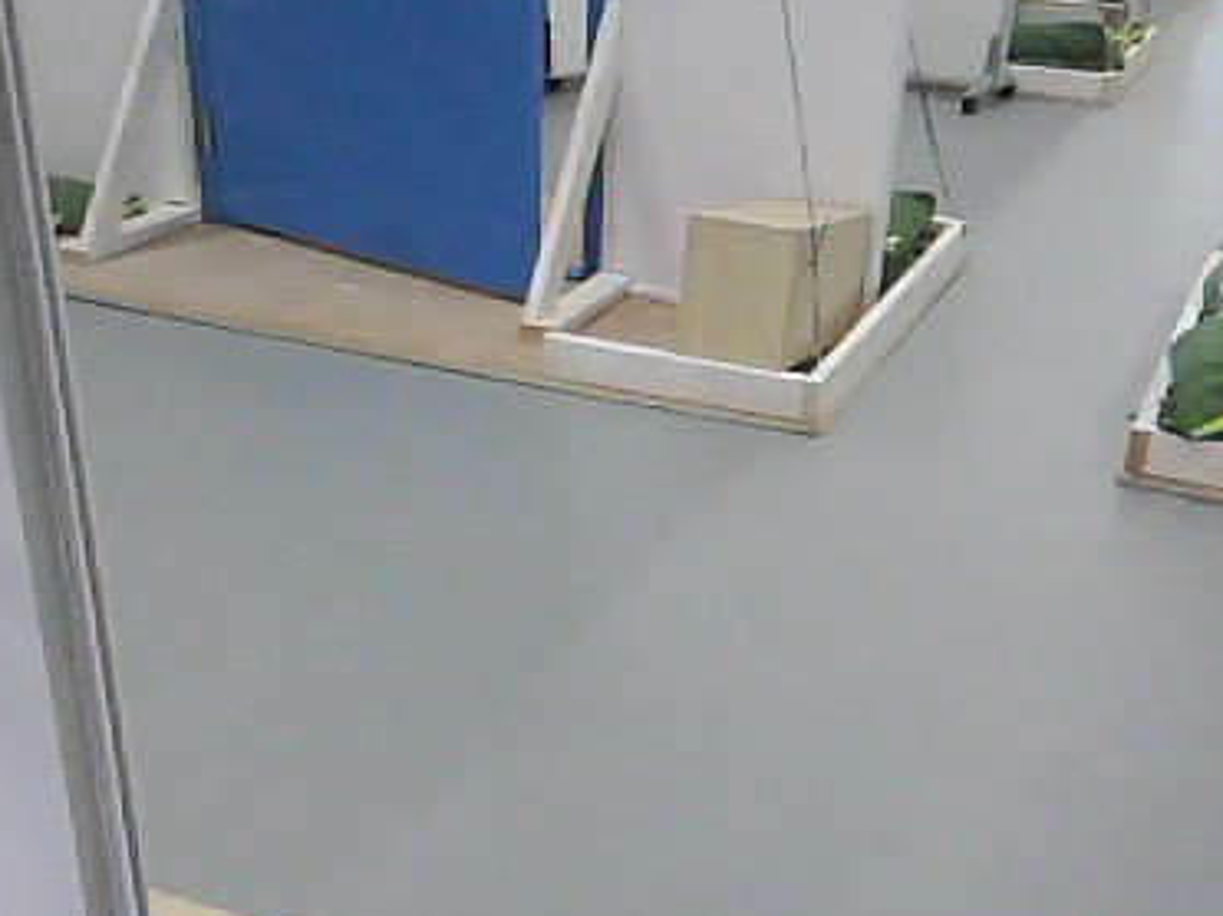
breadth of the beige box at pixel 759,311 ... 0.9 ft
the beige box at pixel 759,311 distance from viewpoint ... 9.1 ft
